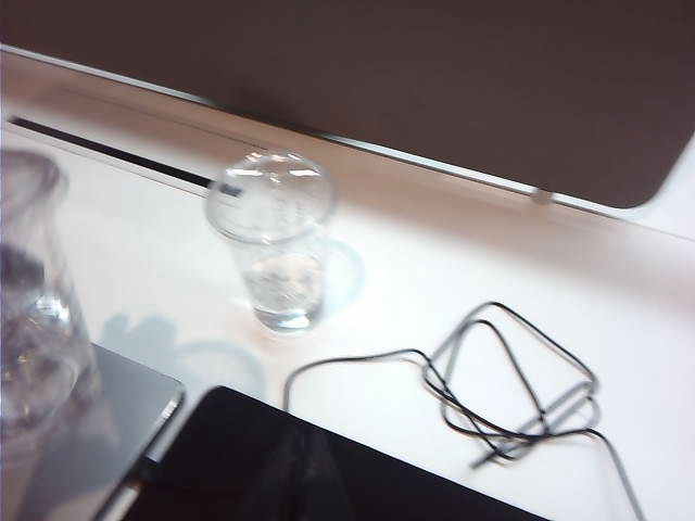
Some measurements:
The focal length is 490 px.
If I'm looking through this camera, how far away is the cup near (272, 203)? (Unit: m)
0.359 m
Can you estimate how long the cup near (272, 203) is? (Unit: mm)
146 mm
